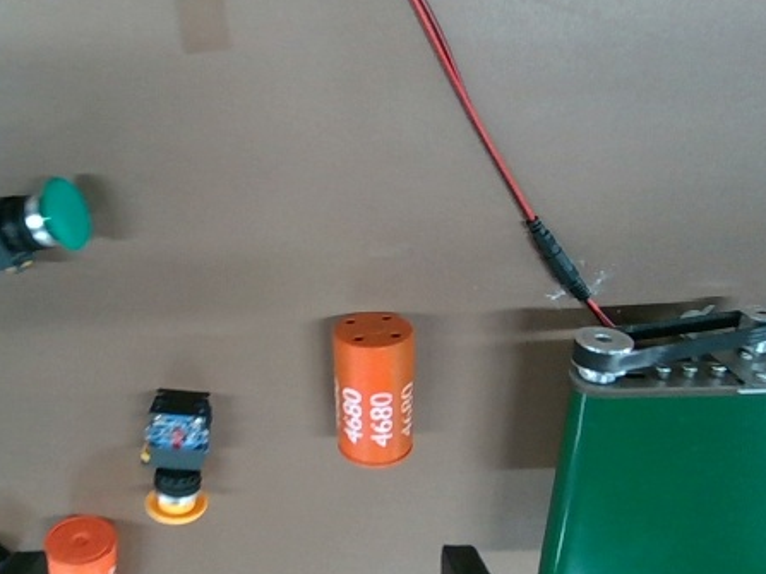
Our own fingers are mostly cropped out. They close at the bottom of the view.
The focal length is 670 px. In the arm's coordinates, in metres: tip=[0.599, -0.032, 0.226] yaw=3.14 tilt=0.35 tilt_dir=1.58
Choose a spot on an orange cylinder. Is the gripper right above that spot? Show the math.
Orange cylinder: pixel (372, 343)
Where the gripper would land: (269, 249)
Error right in the picture: about 0.054 m
Error up in the picture: about -0.041 m
Picture right, in the arm's axes = (cos(yaw), sin(yaw)) = (cos(3.14), sin(3.14)) = (-1.000, 0.002)
Picture up, in the arm's axes = (-sin(yaw), cos(yaw)) = (-0.002, -1.000)
Move = error right * picture right + error up * picture up = 0.054 * (-1.000, 0.002) + (-0.041) * (-0.002, -1.000) = (-0.054, 0.041) m
New position = tip + move = (0.599, -0.032) + (-0.054, 0.041) = (0.545, 0.009) m
Length of the move = sqrt((-0.054)^2 + 0.041^2) = 0.068 m
Lined up (within 0.02 m)? 0.068 >= 0.02, so no
